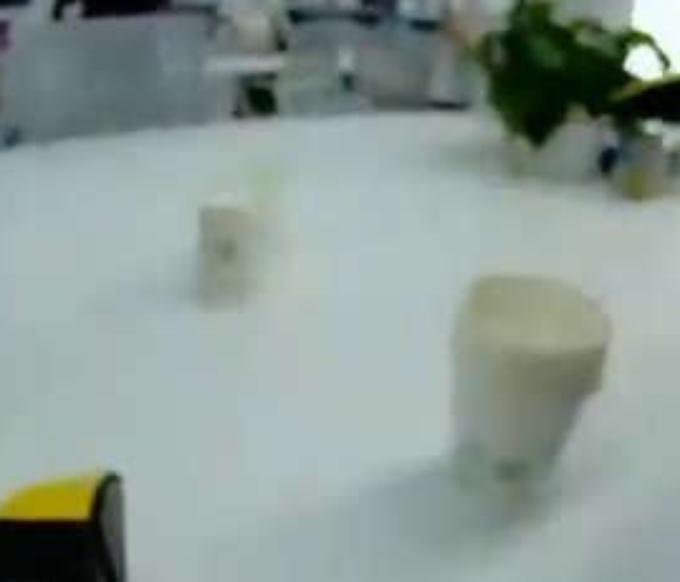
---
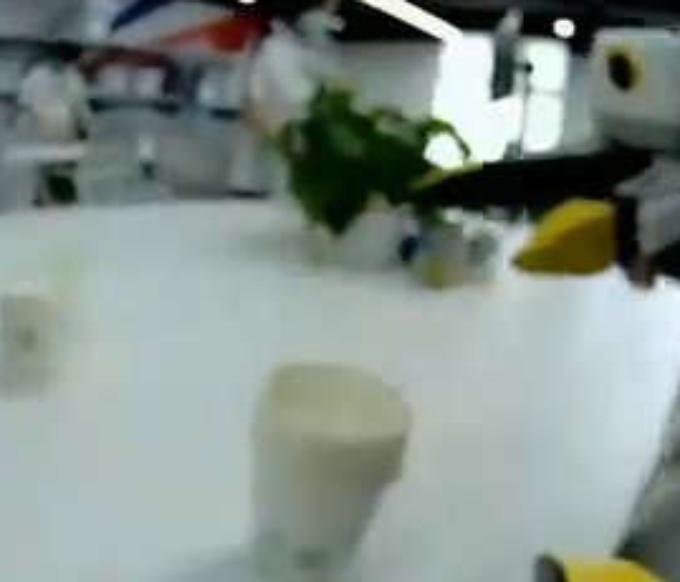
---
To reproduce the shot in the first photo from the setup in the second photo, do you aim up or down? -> down
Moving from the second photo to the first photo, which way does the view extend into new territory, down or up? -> down
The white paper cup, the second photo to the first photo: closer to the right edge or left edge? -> right edge
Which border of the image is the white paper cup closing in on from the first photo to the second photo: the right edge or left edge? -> left edge
